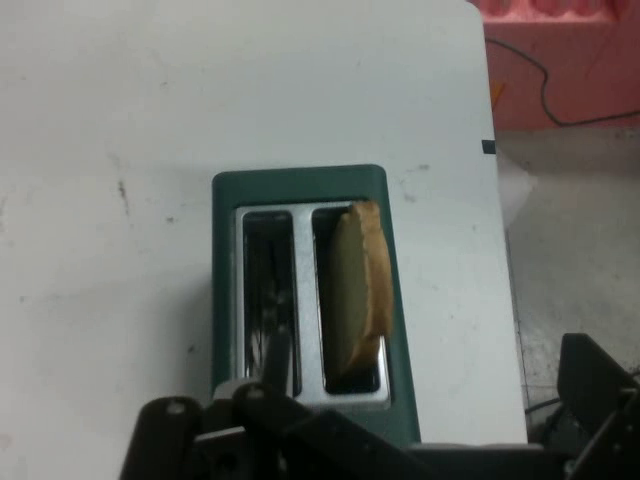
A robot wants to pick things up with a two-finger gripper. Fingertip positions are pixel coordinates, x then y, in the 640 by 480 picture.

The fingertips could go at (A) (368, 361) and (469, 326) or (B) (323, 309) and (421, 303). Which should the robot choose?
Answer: B

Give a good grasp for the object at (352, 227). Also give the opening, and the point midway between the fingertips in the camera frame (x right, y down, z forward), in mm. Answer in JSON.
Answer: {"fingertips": [[335, 277], [403, 273]], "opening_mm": 43, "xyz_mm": [31, 23, 383]}

